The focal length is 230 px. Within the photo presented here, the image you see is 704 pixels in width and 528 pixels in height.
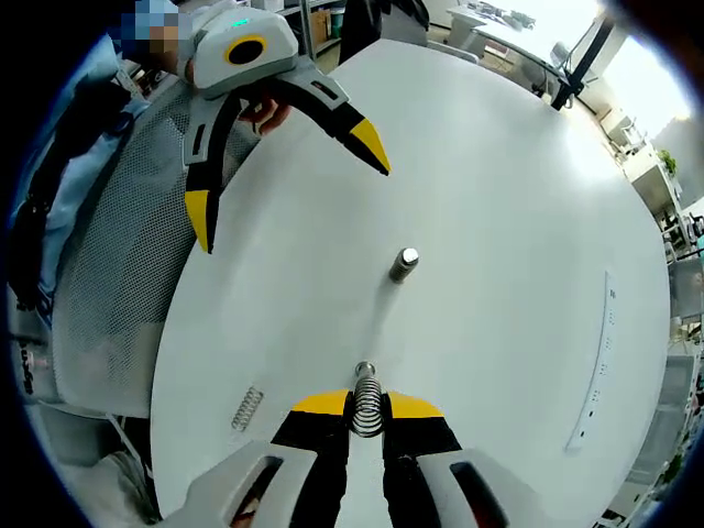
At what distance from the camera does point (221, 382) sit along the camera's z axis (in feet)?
0.631

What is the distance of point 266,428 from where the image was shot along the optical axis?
0.604 ft

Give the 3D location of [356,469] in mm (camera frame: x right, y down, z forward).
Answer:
(-5, 189, 176)

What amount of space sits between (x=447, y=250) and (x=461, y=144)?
0.167 meters

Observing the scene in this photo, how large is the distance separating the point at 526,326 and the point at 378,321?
167 millimetres

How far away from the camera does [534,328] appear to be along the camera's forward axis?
8.18 inches

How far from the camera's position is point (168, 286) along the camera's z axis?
23.3 centimetres

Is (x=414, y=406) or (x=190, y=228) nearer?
(x=414, y=406)

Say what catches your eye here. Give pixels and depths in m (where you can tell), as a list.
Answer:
- white power strip (600, 375)
- spring (366, 402): 0.101 m

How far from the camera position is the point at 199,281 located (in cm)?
21.4

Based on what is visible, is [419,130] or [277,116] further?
[419,130]

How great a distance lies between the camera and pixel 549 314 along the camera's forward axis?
211mm

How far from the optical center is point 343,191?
0.779ft

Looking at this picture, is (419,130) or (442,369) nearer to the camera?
(442,369)

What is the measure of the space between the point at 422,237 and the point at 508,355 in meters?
0.157

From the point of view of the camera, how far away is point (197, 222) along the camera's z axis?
0.440 feet

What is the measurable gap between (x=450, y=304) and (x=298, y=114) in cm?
32.3

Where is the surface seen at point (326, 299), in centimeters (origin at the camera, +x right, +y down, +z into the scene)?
(-3.3, 1.8, 21.3)
